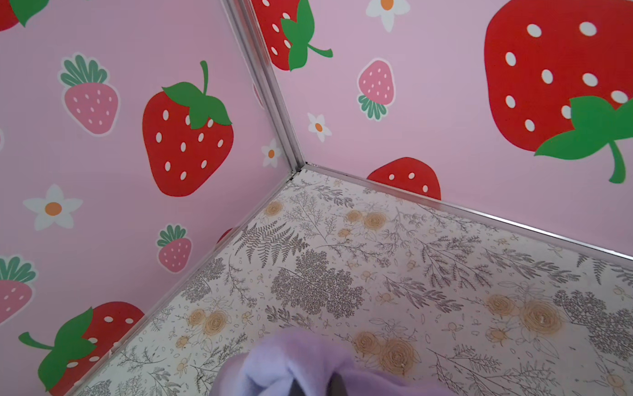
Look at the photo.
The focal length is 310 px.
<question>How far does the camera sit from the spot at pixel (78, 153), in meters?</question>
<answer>0.452 meters</answer>
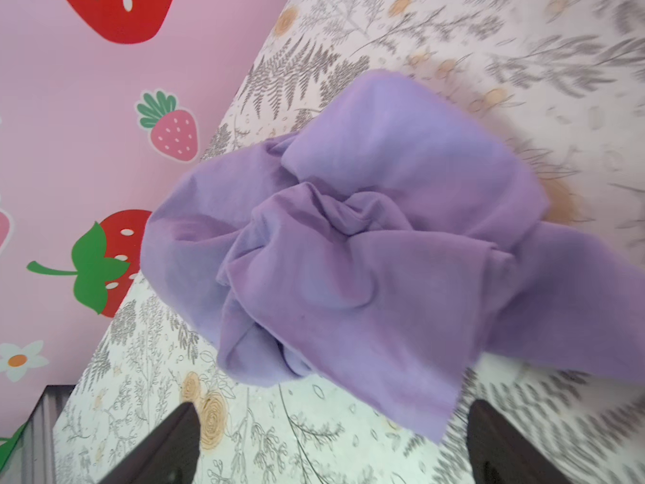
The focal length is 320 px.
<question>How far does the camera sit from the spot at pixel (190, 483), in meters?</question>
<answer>0.091 meters</answer>
